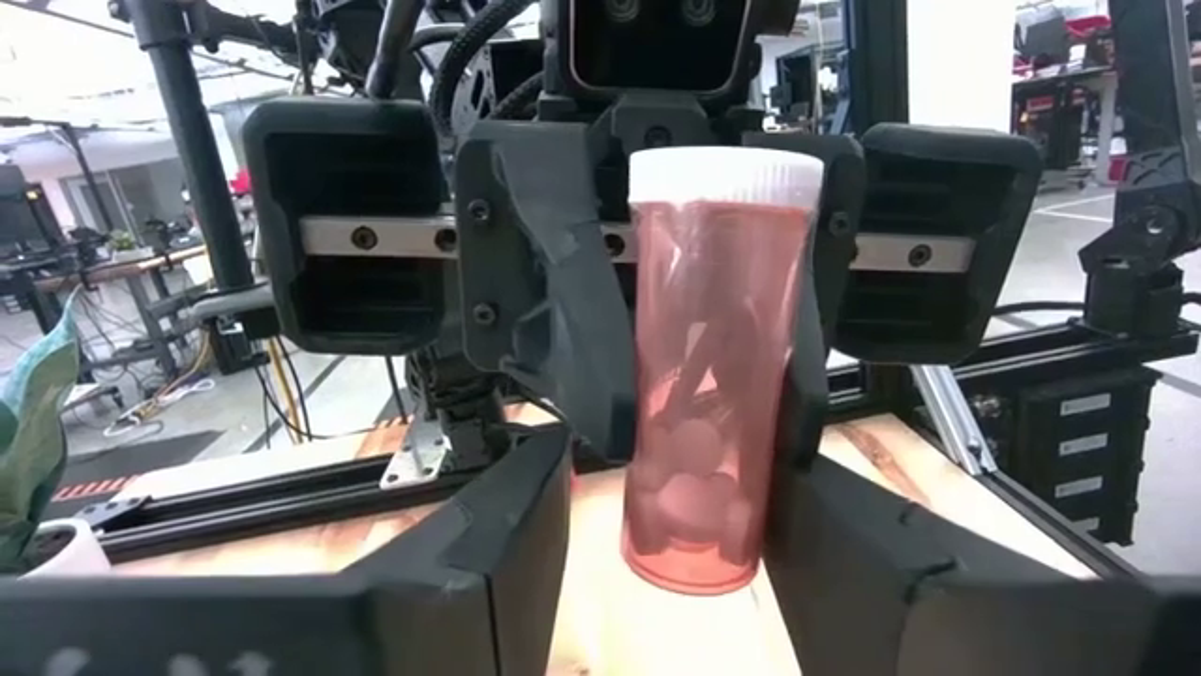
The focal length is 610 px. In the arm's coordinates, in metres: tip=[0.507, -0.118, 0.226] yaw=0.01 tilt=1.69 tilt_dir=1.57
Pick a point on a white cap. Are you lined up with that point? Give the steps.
White cap: pixel (685, 175)
Spot straight below the gripper: (662, 449)
Error right in the image: about 0.007 m
Error up in the image: about -0.025 m (measured in the arm's xy plane; from this camera angle, the point appears above the landing spot)
Image right, in the arm's axes = (cos(yaw), sin(yaw)) = (cos(0.01), sin(0.01)) = (1.000, 0.010)
Image up, in the arm's axes = (-sin(yaw), cos(yaw)) = (-0.010, 1.000)
Move = error right * image right + error up * image up = 0.007 * (1.000, 0.010) + (-0.025) * (-0.010, 1.000) = (0.007, -0.025) m
Goal = tip + move = (0.507, -0.118) + (0.007, -0.025) = (0.514, -0.143) m
Length of the move = sqrt(0.007^2 + (-0.025)^2) = 0.026 m
Lined up (within 0.02 m)? 0.026 >= 0.02, so no
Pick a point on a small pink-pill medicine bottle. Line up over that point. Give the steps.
Small pink-pill medicine bottle: pixel (723, 199)
Spot straight below the gripper: (662, 449)
Error right in the image: about 0.011 m
Error up in the image: about -0.027 m (measured in the arm's xy plane; from this camera angle, the point appears above the landing spot)
Image right, in the arm's axes = (cos(yaw), sin(yaw)) = (cos(0.01), sin(0.01)) = (1.000, 0.010)
Image up, in the arm's axes = (-sin(yaw), cos(yaw)) = (-0.010, 1.000)
Move = error right * image right + error up * image up = 0.011 * (1.000, 0.010) + (-0.027) * (-0.010, 1.000) = (0.011, -0.027) m
Goal = tip + move = (0.507, -0.118) + (0.011, -0.027) = (0.518, -0.145) m
Length of the move = sqrt(0.011^2 + (-0.027)^2) = 0.029 m
Lined up to begin with (within 0.02 m)? 0.029 >= 0.02, so no
